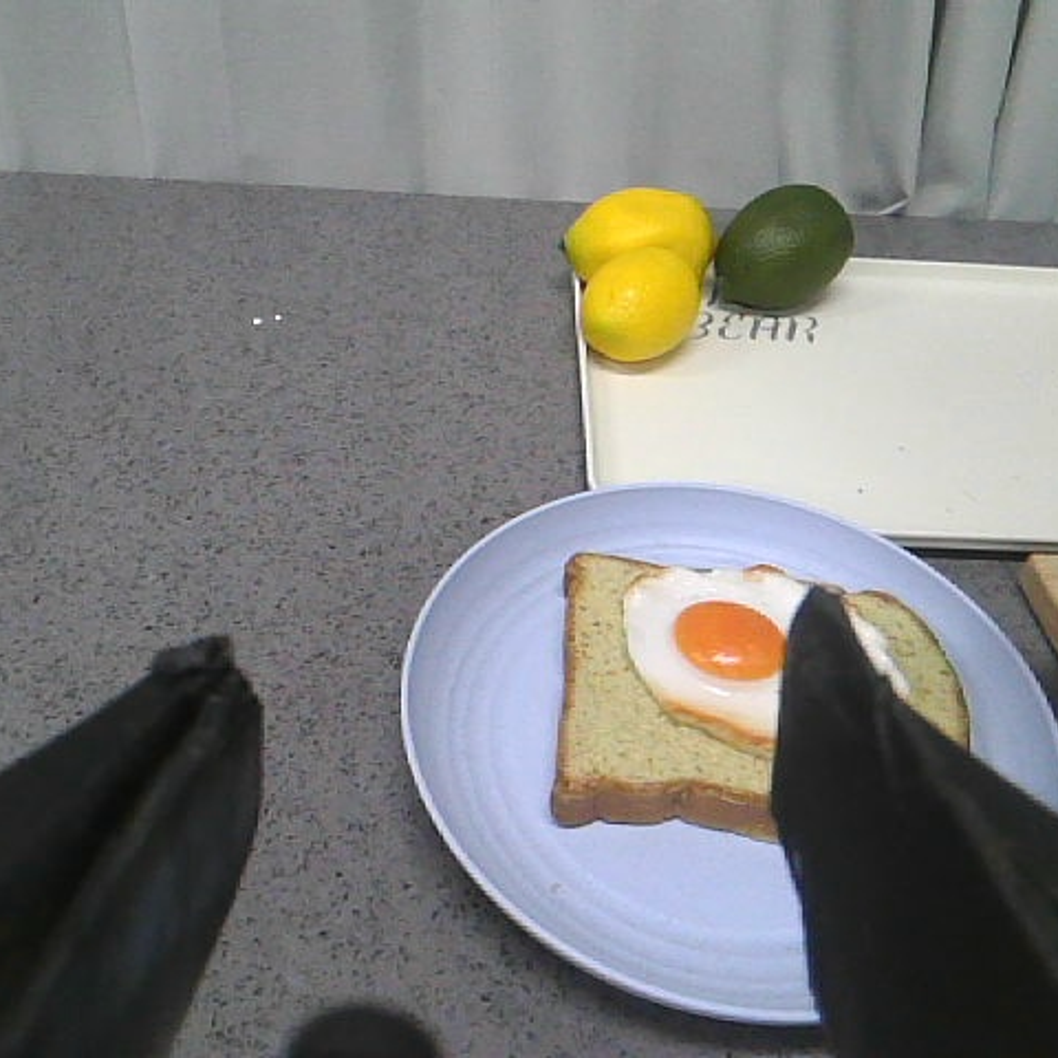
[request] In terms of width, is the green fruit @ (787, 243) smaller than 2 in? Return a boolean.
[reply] False
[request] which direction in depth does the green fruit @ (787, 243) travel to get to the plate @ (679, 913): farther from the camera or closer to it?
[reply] Closer.
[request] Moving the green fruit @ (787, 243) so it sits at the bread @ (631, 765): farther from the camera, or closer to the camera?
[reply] Closer.
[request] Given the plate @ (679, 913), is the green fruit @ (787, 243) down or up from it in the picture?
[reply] Up.
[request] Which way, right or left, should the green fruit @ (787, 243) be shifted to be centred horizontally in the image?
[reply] Left.
